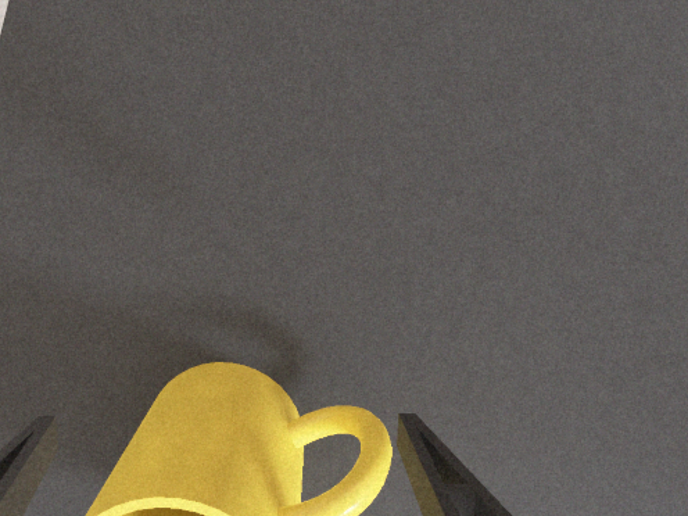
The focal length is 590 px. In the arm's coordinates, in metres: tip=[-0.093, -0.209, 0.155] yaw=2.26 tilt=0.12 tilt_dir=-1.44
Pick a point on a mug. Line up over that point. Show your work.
Mug: pixel (232, 465)
Going straight down, the gripper lands at: (264, 311)
Error right in the picture ≈ -0.003 m
Error up in the picture ≈ -0.026 m
Picture right, in the arm's axes = (cos(yaw), sin(yaw)) = (cos(2.26), sin(2.26)) = (-0.636, 0.772)
Picture up, in the arm's axes = (-sin(yaw), cos(yaw)) = (-0.772, -0.636)
Move = error right × picture right + error up × picture up = -0.003 × (-0.636, 0.772) + (-0.026) × (-0.772, -0.636) = (0.022, 0.014) m
New position = tip + move = (-0.093, -0.209) + (0.022, 0.014) = (-0.071, -0.195) m
Length of the move = √(0.022² + 0.014²) = 0.026 m
Lined up already (within 0.02 m)? 0.026 ≥ 0.02, so no
